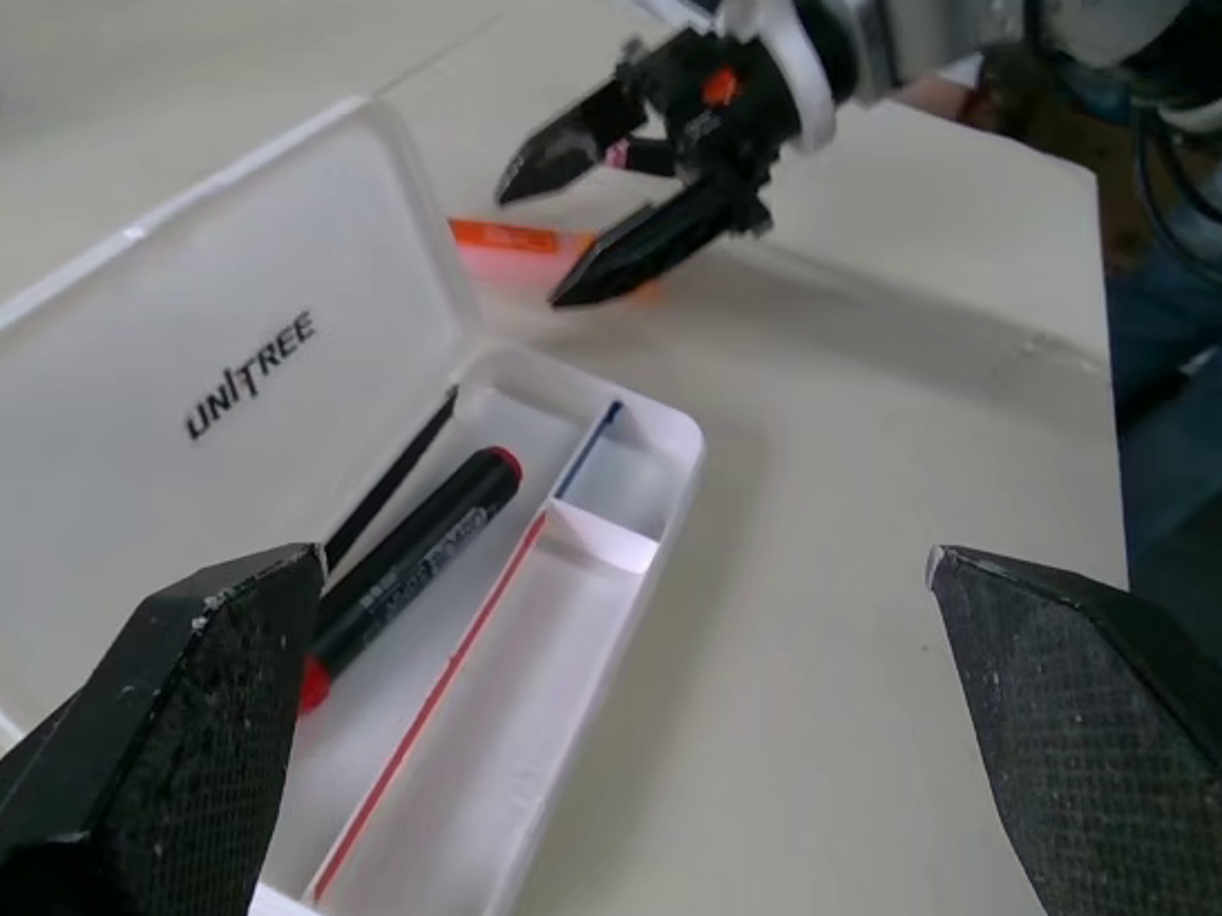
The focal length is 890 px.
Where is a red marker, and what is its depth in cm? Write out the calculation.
Position in the image: (403, 564)
Edges: (373, 553), (416, 592)
Size in the image = √((416 - 373)² + (592 - 553)²) = 58 px
True size ≈ 1.6 cm
Distance = focal length × true size / size in the image = 890 × 1.6 / 58 = 24.6 cm
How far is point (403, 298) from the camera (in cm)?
28.3
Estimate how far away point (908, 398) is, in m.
0.369
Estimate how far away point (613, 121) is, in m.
0.357
